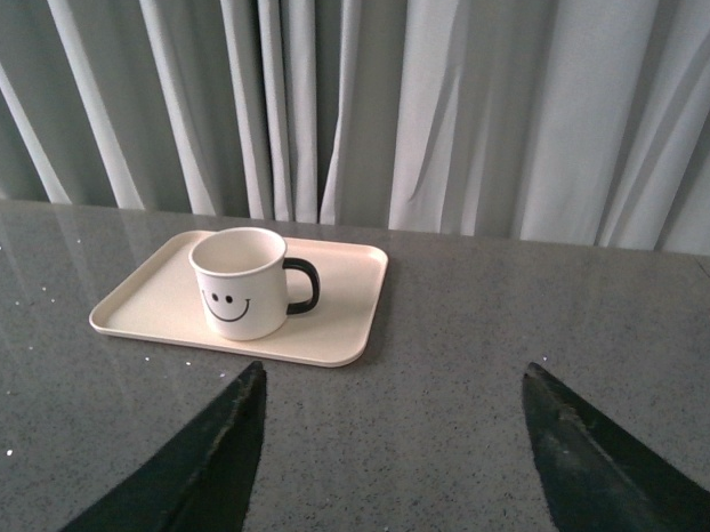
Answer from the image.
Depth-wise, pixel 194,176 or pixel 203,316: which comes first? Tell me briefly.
It looks like pixel 203,316 is nearer.
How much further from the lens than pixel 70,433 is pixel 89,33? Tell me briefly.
Around 9.1 in, I think.
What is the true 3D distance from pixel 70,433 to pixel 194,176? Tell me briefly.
I'd say 16.8 in.
